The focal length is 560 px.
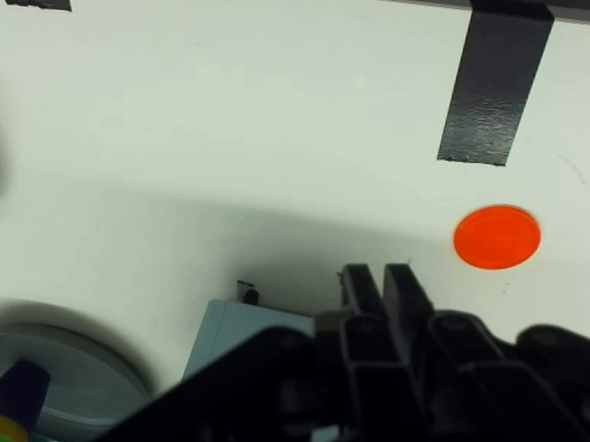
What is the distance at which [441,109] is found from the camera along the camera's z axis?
0.404m

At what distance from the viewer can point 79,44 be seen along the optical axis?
0.406 meters

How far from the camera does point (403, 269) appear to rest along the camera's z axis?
0.527ft

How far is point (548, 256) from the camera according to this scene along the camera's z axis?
47.7cm

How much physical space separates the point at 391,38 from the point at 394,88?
3.6 cm

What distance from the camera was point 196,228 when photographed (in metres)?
0.510

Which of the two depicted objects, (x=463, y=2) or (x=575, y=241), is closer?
(x=463, y=2)

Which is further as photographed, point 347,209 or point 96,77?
point 347,209

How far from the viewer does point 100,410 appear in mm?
727

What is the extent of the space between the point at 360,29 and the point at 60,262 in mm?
386

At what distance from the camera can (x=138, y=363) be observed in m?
0.666

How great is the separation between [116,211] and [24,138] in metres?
0.099

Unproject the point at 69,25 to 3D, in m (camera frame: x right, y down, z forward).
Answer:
(-0.163, -0.142, 0.398)

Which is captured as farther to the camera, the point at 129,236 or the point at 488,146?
the point at 129,236

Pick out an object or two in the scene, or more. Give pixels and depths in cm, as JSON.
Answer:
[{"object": "flat orange disk", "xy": [496, 238], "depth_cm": 46.9}, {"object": "grey plate", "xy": [73, 381], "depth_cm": 70.1}]

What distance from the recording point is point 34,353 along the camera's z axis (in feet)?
2.217

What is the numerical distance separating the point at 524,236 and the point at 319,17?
0.803ft

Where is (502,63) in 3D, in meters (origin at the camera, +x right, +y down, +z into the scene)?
(0.137, -0.104, 0.377)
